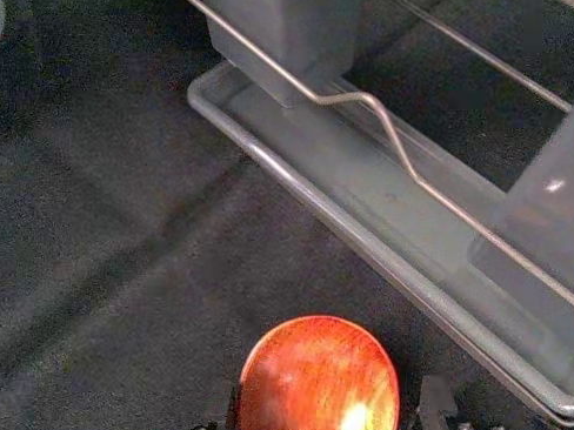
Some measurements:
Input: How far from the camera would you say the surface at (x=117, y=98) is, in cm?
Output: From the lens, the surface at (x=117, y=98) is about 26.6 centimetres away.
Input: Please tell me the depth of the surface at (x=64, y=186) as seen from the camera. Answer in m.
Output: From the viewpoint of this photo, the surface at (x=64, y=186) is 0.238 metres away.
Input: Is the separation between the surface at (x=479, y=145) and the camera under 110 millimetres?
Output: No.
